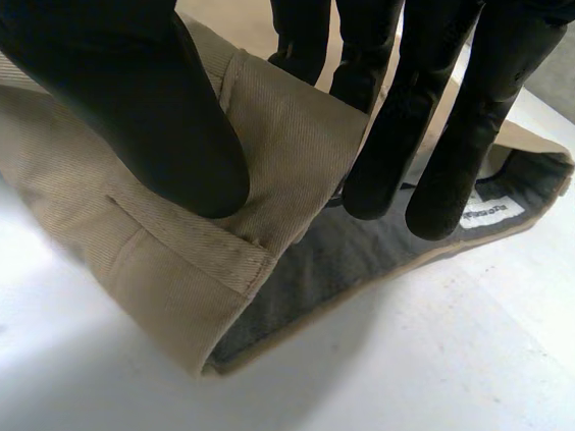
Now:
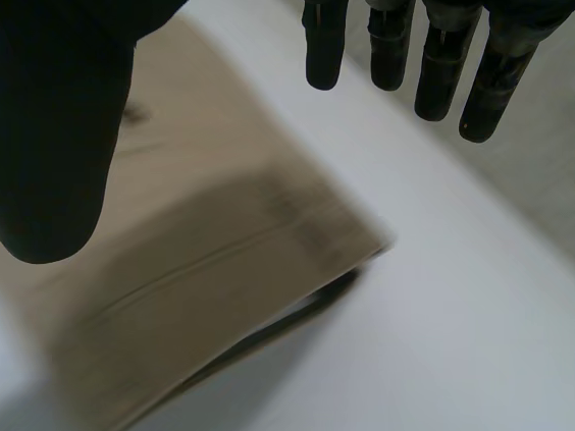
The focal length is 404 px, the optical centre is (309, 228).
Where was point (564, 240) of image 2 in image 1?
out of view
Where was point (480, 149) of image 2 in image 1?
out of view
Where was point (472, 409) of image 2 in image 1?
out of view
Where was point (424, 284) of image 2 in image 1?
out of view
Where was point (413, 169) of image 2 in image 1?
out of view
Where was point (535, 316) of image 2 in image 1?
out of view
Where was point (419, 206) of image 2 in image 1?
out of view
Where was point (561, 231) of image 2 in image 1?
out of view
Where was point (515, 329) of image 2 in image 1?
out of view
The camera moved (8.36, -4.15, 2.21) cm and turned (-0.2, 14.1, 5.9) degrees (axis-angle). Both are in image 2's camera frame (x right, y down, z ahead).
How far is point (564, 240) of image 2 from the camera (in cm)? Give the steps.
In image 1: out of view, so can't triangulate
Depth: about 60.1 cm
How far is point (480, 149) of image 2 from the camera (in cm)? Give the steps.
In image 1: out of view, so can't triangulate
Depth: about 62.2 cm
